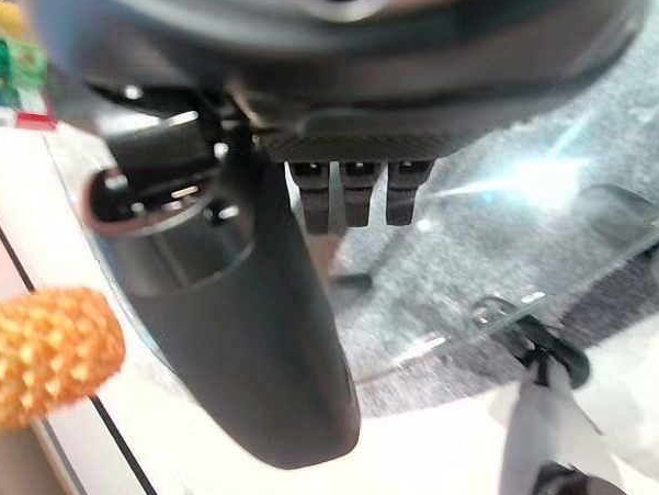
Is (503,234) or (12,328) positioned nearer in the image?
(12,328)

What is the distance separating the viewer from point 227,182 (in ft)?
0.16

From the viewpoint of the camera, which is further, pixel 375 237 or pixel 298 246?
pixel 375 237

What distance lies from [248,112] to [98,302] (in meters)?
0.18

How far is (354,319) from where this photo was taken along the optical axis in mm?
721

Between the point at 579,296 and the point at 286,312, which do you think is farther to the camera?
the point at 579,296

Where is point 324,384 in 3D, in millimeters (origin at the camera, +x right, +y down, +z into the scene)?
(-1, 30, 71)

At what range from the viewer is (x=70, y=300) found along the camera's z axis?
0.546 feet

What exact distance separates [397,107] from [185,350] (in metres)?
0.05

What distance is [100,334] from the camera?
0.553 feet

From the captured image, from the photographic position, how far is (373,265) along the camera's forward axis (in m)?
0.68

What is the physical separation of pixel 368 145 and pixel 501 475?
1.273 feet

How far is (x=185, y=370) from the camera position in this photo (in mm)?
60

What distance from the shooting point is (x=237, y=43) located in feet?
0.13

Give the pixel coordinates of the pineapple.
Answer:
[43, 352]

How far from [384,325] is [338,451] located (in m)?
0.62

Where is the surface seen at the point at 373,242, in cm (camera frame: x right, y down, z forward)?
(8.7, -1.1, 67.0)

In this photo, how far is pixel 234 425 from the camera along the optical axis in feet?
0.23
